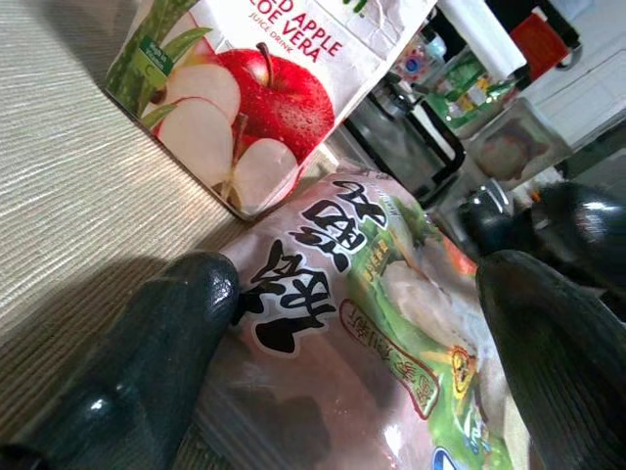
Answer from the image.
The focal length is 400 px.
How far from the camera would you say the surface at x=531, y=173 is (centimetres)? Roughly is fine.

About 74 centimetres.

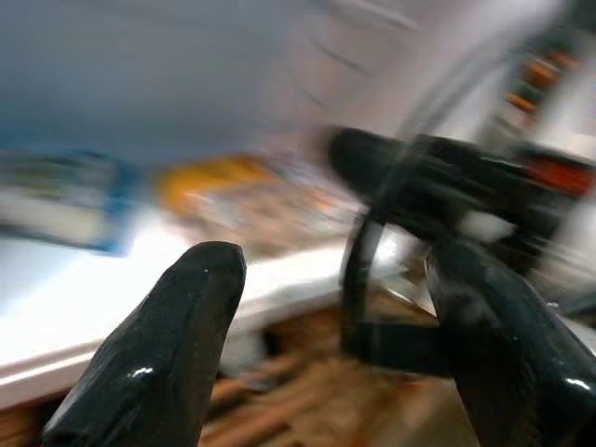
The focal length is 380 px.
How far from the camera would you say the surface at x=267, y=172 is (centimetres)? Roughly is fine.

About 35 centimetres.

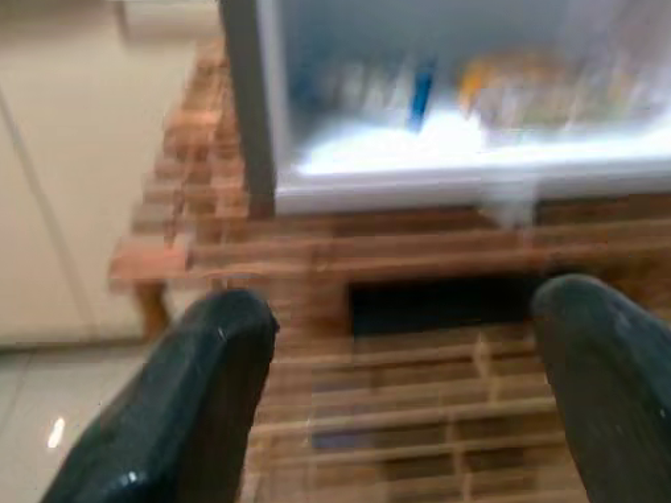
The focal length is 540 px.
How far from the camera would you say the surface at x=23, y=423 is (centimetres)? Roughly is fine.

About 104 centimetres.

